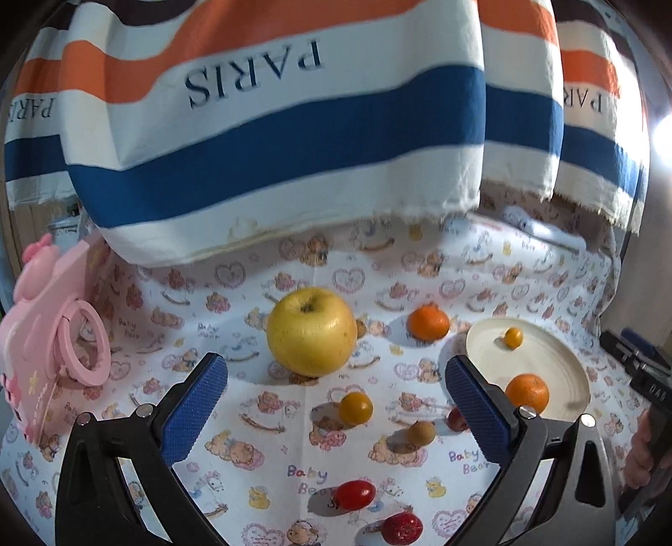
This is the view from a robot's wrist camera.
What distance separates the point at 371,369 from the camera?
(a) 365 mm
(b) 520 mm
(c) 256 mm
c
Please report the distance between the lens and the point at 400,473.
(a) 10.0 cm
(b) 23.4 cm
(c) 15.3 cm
c
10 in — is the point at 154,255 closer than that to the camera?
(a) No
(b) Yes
b
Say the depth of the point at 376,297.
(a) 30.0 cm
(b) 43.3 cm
a
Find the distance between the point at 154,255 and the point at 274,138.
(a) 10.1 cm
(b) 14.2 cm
b
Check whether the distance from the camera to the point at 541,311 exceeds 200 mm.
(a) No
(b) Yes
b
